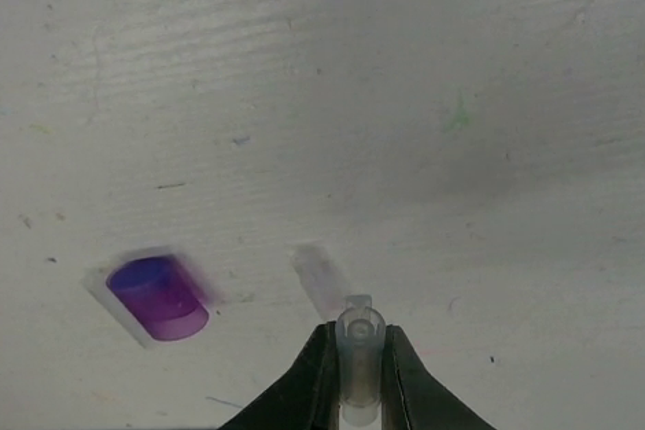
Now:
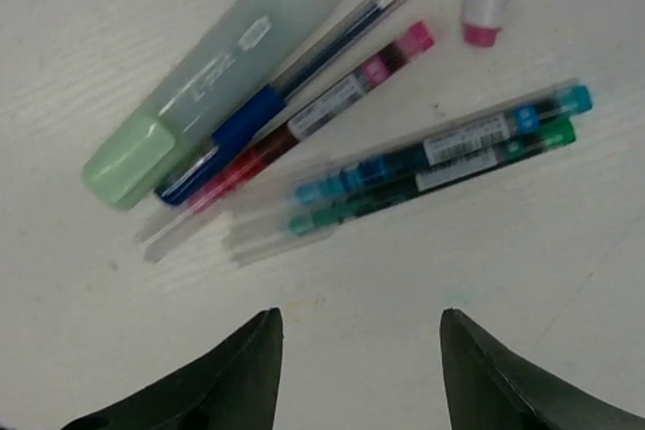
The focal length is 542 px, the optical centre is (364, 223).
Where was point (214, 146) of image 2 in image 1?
out of view
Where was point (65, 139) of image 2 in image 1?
out of view
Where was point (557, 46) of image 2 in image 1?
out of view
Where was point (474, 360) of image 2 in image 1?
on the gripper
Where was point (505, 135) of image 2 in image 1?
out of view
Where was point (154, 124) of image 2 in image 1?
out of view
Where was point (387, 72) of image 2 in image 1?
out of view
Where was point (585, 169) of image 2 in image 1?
out of view
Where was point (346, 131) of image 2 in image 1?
out of view
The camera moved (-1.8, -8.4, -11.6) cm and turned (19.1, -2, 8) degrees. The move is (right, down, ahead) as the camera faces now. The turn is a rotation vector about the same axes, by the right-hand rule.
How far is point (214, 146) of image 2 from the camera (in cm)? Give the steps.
Match in image 1: out of view, so can't triangulate
Estimated depth ≈ 19.9 cm
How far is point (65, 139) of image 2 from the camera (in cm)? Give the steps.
Match in image 1: out of view, so can't triangulate
Estimated depth ≈ 20.9 cm
